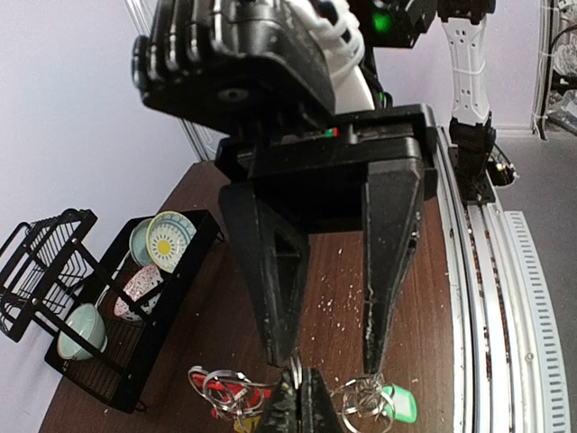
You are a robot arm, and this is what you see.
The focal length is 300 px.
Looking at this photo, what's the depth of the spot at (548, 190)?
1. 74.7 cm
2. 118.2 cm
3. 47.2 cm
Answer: 3
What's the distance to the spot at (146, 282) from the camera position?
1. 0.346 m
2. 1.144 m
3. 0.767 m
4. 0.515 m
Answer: 4
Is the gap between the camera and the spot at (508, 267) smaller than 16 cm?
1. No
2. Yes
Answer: 1
